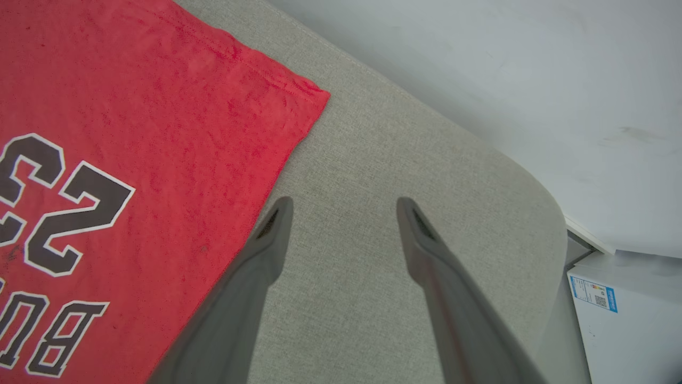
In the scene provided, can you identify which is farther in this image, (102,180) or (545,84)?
(545,84)

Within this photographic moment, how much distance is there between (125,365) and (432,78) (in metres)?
0.496

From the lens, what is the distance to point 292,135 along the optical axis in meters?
0.235

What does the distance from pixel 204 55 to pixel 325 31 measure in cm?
25.4

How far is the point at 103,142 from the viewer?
194 millimetres

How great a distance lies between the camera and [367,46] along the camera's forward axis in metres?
0.412

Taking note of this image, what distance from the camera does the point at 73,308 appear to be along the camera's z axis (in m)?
0.181

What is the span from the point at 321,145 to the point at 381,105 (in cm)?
8.0

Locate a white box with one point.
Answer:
(628, 320)

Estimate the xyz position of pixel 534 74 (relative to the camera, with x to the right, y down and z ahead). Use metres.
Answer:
(0.254, -0.149, 0.329)

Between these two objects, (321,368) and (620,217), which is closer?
(321,368)

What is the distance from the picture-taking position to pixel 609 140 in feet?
1.190

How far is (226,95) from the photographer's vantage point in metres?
0.223

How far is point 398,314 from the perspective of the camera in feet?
0.813

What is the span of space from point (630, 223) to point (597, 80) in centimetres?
47.5

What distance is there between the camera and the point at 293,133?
23.5cm

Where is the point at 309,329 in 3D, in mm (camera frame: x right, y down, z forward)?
(-25, 121, 224)

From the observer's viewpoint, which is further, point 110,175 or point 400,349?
point 400,349
